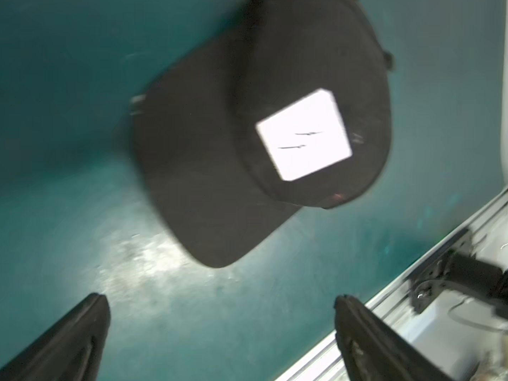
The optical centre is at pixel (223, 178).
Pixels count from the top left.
Hey, could you tell me where the white label sits relative to the gripper camera? Give me x, y, z in centimetres, with the axes defined as x forward, y left, z up.

[16.6, -5.8, 2.5]

